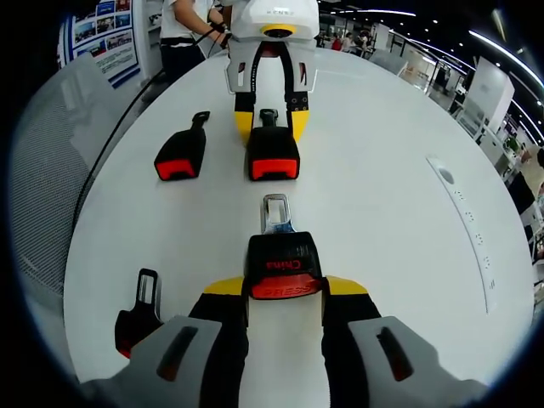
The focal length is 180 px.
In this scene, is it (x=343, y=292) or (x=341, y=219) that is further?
(x=341, y=219)

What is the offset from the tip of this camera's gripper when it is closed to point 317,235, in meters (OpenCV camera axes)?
(0.030, -0.032, 0.029)

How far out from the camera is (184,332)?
1.93 inches

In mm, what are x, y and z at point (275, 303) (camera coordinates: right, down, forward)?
(-2, 76, 120)

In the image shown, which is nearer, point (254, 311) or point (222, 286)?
point (222, 286)

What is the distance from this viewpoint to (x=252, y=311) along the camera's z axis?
0.115 m

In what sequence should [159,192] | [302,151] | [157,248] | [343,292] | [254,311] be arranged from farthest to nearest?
[302,151] → [159,192] → [157,248] → [254,311] → [343,292]

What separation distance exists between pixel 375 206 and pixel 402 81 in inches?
40.50

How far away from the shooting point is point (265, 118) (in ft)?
0.801

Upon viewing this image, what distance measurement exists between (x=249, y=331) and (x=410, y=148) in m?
0.360

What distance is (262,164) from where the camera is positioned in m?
0.168

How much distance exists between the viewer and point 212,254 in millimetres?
139

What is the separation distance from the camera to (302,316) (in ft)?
0.374

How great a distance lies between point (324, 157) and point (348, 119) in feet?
0.441

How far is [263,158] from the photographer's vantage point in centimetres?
16.6

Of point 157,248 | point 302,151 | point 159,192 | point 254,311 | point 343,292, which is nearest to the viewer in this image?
point 343,292

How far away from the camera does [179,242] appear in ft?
0.468

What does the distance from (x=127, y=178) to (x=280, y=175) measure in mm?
213

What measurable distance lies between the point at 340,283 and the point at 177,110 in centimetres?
39.7

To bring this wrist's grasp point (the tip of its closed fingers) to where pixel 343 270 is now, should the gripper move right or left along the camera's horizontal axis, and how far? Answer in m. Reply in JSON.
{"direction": "right", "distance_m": 0.050}

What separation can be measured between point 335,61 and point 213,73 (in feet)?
1.868

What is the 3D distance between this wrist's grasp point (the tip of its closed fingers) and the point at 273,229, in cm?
4.6

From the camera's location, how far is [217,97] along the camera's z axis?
0.323m

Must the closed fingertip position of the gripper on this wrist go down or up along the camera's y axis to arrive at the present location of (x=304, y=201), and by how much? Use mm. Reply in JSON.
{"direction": "up", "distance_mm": 63}

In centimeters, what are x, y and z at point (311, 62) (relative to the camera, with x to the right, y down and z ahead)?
(3.7, -15.7, 15.5)

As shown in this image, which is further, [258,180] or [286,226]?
[258,180]

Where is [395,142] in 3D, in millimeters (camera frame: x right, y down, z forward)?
(209, -107, 261)
